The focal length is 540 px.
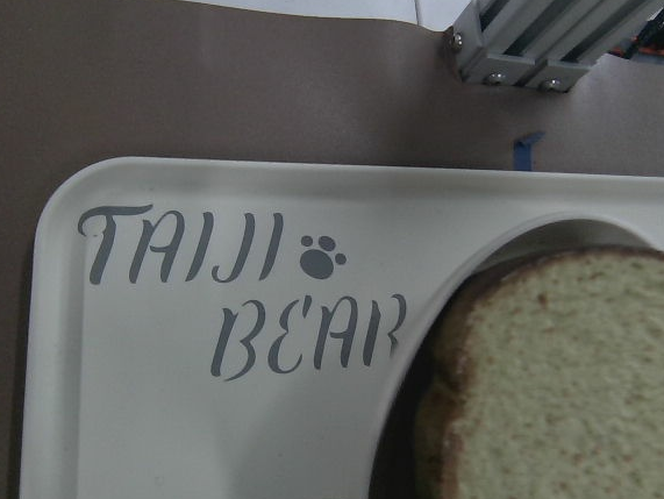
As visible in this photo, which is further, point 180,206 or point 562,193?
point 562,193

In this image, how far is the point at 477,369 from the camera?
14.0 cm

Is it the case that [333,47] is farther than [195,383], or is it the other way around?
[333,47]

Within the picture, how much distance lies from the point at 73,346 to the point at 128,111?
0.321 feet

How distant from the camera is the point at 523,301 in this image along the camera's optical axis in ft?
0.475

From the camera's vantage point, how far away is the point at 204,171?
222 millimetres

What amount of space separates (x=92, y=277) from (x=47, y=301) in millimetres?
18

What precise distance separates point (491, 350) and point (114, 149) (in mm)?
166

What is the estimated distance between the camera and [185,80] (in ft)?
0.772

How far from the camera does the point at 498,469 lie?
135 millimetres

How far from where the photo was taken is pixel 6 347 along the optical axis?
0.626 feet

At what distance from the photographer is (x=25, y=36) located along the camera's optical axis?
0.725 feet

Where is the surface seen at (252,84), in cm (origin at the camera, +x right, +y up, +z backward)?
(-3.6, 7.5, -24.4)

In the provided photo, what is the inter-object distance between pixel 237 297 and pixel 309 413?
0.054 m

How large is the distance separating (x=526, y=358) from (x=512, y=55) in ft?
0.567

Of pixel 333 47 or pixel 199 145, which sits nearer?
pixel 199 145

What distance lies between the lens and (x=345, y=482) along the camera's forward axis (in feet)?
0.691

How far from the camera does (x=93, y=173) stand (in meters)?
0.207

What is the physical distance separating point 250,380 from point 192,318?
3.3 centimetres

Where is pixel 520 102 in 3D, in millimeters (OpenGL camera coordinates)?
(98, 76, -283)

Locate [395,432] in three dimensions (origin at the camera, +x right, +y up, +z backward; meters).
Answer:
(0.019, -0.056, -0.166)

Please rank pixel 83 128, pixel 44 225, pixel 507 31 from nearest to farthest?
pixel 44 225 → pixel 83 128 → pixel 507 31

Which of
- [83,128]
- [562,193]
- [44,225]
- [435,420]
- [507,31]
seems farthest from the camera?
[562,193]
